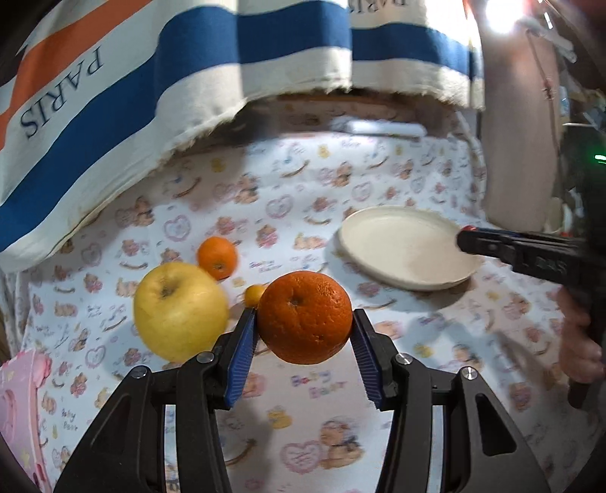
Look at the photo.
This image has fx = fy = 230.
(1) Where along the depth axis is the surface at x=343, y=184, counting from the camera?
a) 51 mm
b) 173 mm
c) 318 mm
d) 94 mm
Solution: c) 318 mm
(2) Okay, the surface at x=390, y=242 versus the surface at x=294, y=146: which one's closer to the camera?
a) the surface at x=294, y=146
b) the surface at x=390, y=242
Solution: a) the surface at x=294, y=146
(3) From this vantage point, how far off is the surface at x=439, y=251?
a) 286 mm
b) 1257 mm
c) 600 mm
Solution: a) 286 mm
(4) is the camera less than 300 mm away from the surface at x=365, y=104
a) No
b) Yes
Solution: a) No
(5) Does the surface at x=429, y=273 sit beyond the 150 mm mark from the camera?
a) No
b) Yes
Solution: b) Yes
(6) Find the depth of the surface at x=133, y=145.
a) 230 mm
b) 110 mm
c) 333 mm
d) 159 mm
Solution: d) 159 mm
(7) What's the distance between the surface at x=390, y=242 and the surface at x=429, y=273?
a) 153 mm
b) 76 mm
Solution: b) 76 mm
